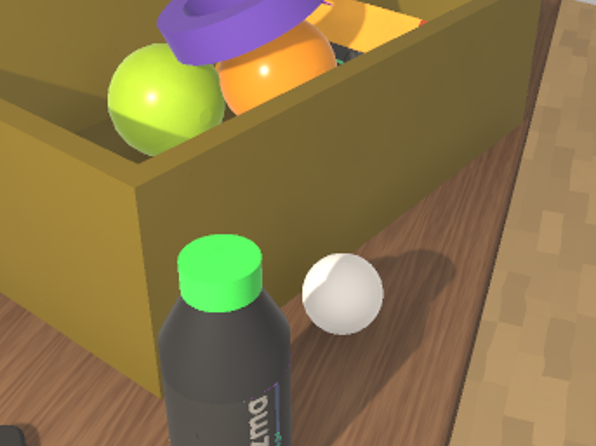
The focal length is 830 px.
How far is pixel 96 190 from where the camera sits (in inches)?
14.35

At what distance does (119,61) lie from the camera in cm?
63.5

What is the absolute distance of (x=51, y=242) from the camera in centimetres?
41.4

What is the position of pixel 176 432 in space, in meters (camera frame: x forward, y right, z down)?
(0.334, -0.047, 0.082)

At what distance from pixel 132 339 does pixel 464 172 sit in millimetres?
283

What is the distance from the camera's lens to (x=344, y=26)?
591 millimetres

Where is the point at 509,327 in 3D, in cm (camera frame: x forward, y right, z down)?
(182.0, 47.0, 23.2)

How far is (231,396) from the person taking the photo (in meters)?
0.311

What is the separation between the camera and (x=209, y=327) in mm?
304

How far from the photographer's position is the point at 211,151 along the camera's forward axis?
14.65 inches

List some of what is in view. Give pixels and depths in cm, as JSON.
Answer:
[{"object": "bottle", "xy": [226, 384], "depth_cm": 30.7}, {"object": "ball", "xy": [343, 294], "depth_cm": 42.1}]

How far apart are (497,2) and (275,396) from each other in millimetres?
334

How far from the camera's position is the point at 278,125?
0.403 m
